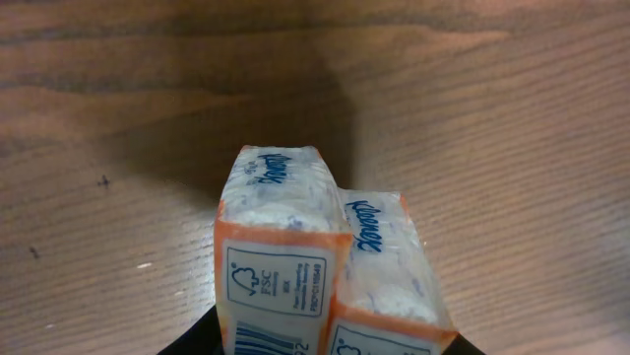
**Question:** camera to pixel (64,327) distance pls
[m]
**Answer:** 0.125 m

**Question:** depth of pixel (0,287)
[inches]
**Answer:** 4.6 in

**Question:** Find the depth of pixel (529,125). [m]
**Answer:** 0.134 m

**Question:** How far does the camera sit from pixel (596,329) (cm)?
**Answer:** 17.0 cm

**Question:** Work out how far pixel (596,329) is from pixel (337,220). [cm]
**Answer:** 19.5 cm

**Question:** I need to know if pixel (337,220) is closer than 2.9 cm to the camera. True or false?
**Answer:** false

